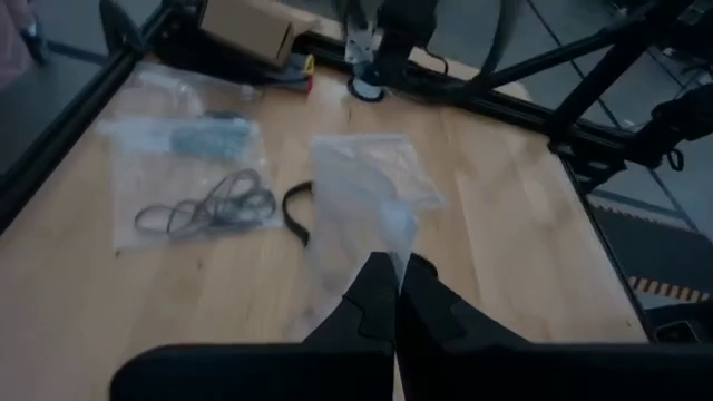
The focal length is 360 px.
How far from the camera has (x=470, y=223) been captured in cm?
49.4

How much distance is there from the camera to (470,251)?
0.463m

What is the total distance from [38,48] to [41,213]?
1449 mm

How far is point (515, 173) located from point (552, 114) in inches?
8.30

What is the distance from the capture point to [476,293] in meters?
0.423

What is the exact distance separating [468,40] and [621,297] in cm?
282.6

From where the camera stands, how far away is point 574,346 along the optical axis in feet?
0.117

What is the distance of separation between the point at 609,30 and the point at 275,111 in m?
0.547

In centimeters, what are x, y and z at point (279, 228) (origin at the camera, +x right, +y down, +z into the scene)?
(-8.7, 2.8, 39.5)

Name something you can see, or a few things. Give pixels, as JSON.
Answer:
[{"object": "clear bag", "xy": [362, 201]}]

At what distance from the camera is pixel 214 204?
15.15 inches

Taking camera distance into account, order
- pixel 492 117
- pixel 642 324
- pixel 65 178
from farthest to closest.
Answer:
pixel 492 117 → pixel 642 324 → pixel 65 178

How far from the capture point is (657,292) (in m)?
1.621

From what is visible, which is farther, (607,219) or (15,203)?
(607,219)

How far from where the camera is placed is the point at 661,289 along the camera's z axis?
1648 millimetres

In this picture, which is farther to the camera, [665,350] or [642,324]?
[642,324]

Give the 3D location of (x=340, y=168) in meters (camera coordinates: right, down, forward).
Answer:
(-0.024, -0.046, 0.476)

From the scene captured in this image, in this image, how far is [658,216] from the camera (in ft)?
6.861
